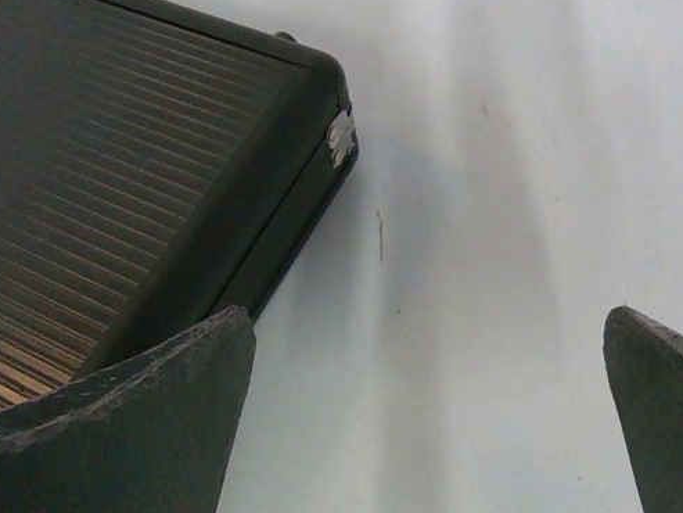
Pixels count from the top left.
Comparing the point at 207,297 with the point at 261,368, the nearer to the camera is the point at 207,297.
From the viewpoint of this photo, the point at 126,203 is 8.1 in away.
The distance from the camera to the point at 33,169 is 8.6 in.
Measured from the camera, the point at 275,193 is 8.5 in away.
In this image, the depth of the point at 133,144 is roughly 8.5 in.
A string stretched from the point at 133,144 to the point at 261,368 would measure 3.7 in.
